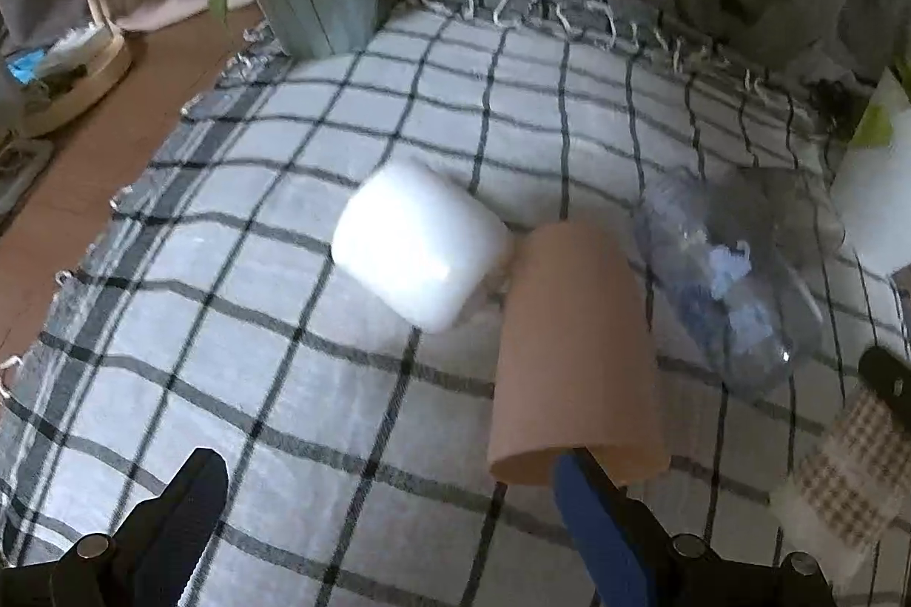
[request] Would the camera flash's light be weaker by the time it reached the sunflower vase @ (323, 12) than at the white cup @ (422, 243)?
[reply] yes
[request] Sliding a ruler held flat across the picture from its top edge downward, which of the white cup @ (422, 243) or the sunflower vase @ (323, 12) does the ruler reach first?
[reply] the sunflower vase
